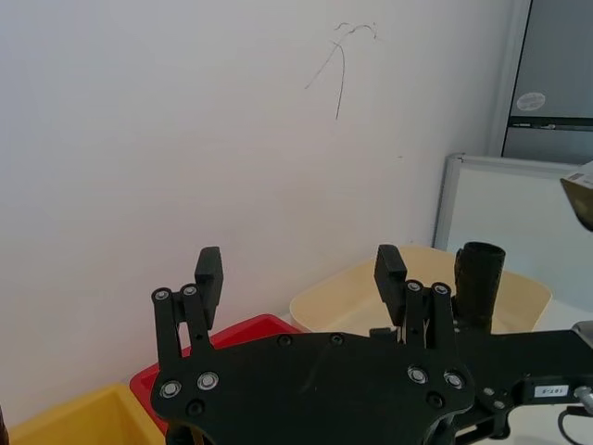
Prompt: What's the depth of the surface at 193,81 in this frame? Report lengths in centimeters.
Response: It's about 38.0 centimeters away.

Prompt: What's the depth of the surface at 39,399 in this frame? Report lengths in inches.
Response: I'd estimate 12.7 inches.

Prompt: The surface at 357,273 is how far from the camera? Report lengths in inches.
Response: That's 25.6 inches.

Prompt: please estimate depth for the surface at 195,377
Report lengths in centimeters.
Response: Roughly 10.9 centimeters.

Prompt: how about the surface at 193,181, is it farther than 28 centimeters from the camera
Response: yep

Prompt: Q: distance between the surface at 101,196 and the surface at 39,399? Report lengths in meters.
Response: 0.189 meters

